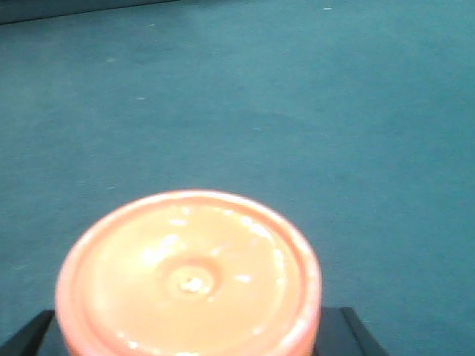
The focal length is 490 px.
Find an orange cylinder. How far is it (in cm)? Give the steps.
Position in the image: (188, 291)
Edges: (60, 325), (316, 325)
Span in pixels = 316 - 60 = 256 px
Real span ~ 4.3 cm
Distance from the camera = focal length * real span / span in pixels = 490 * 4.3 / 256 = 8.2 cm
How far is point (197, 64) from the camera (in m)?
0.727
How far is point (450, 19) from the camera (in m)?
0.819
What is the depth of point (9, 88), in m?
0.685
